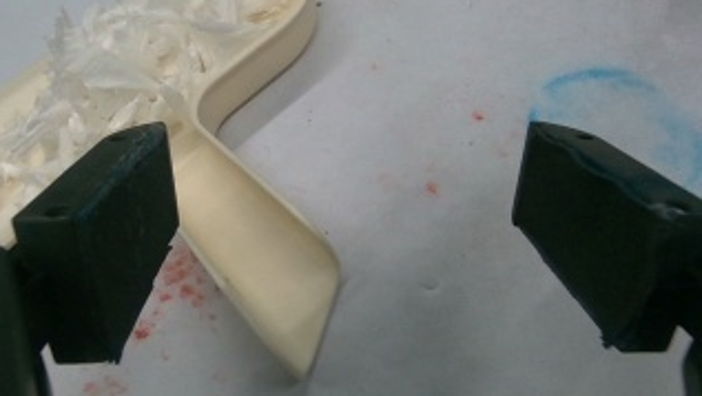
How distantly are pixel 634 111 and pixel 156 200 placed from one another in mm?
134

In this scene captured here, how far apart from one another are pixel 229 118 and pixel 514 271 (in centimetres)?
10.7

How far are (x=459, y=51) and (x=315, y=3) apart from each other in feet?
0.212

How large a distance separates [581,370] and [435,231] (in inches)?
1.88

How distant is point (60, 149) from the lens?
15.4cm

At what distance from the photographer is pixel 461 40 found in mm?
169

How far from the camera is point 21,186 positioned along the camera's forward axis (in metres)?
0.156

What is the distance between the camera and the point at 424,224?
0.138m

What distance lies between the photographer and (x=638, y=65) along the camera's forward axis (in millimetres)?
152

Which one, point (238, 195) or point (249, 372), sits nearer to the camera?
point (249, 372)

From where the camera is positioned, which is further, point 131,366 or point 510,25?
point 510,25

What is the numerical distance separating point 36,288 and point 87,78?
0.108 metres

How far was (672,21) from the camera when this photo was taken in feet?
0.518

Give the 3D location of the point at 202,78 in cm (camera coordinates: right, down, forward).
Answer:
(-5.1, -4.1, 16.1)

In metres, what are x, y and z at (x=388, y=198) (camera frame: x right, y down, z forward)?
(0.011, 0.000, 0.144)

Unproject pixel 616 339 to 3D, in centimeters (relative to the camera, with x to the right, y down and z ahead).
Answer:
(4.3, 2.3, 8.2)

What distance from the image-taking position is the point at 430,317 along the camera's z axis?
0.125m

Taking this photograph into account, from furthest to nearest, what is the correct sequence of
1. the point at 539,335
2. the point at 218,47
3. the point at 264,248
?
the point at 218,47
the point at 264,248
the point at 539,335

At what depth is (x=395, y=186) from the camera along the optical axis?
145 millimetres

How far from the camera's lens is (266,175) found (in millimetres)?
155

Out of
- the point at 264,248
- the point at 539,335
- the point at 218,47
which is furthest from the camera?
the point at 218,47

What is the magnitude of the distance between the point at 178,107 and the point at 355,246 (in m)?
0.074

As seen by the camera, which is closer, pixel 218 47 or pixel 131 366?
pixel 131 366
